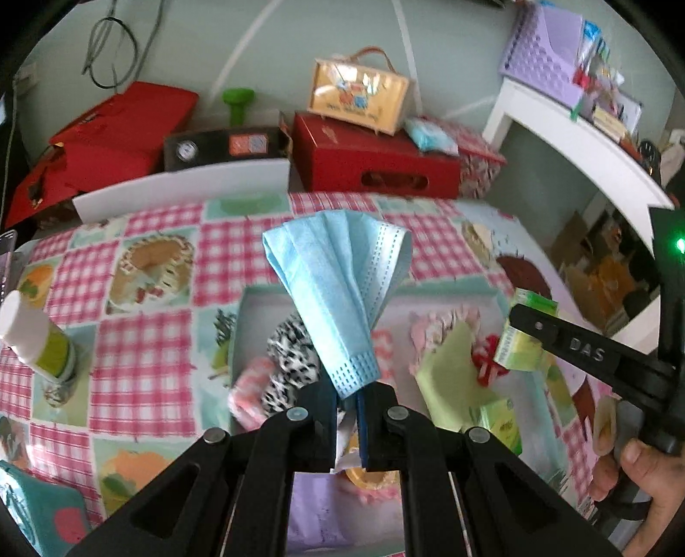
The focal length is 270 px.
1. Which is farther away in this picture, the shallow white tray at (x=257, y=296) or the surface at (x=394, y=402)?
The shallow white tray at (x=257, y=296)
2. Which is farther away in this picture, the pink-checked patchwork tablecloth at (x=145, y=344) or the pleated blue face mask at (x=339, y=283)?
The pink-checked patchwork tablecloth
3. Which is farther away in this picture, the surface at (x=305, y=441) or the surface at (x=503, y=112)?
The surface at (x=503, y=112)
